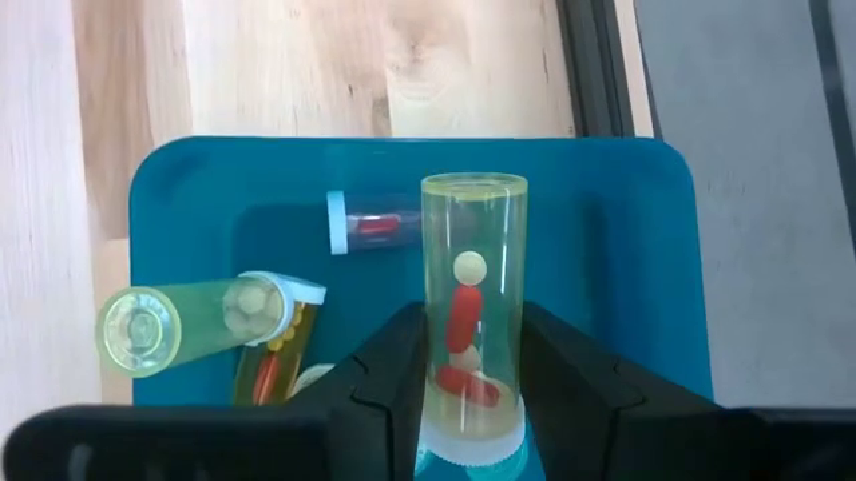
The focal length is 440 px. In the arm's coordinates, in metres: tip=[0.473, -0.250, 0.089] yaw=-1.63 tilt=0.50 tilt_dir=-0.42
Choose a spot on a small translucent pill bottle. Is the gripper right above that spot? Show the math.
Small translucent pill bottle: at (474, 202)
Going straight down, the gripper lands at: (471, 316)
Offset right in the image: about -0.006 m
Offset up in the image: about 0.024 m
Image right, in the arm's axes = (cos(yaw), sin(yaw)) = (cos(-1.63), sin(-1.63)) = (-0.059, -0.998)
Image up, in the arm's axes = (-sin(yaw), cos(yaw)) = (0.998, -0.059)
Move = offset right * image right + offset up * image up = -0.006 * (-0.059, -0.998) + 0.024 * (0.998, -0.059) = (0.024, 0.005) m
New position = tip + move = (0.473, -0.250) + (0.024, 0.005) = (0.497, -0.245) m
Length of the move = sqrt(0.024^2 + 0.005^2) = 0.025 m
Lined up (within 0.02 m)? 0.025 >= 0.02, so no
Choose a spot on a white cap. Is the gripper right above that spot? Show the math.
White cap: at (337, 215)
Going straight down, the gripper lands at: (471, 316)
Offset right in the image: about -0.034 m
Offset up in the image: about 0.035 m
Image right, in the arm's axes = (cos(yaw), sin(yaw)) = (cos(-1.63), sin(-1.63)) = (-0.059, -0.998)
Image up, in the arm's axes = (-sin(yaw), cos(yaw)) = (0.998, -0.059)
Move = offset right * image right + offset up * image up = -0.034 * (-0.059, -0.998) + 0.035 * (0.998, -0.059) = (0.037, 0.032) m
New position = tip + move = (0.473, -0.250) + (0.037, 0.032) = (0.510, -0.218) m
Length of the move = sqrt(0.037^2 + 0.032^2) = 0.049 m
Lined up (within 0.02 m)? 0.049 >= 0.02, so no
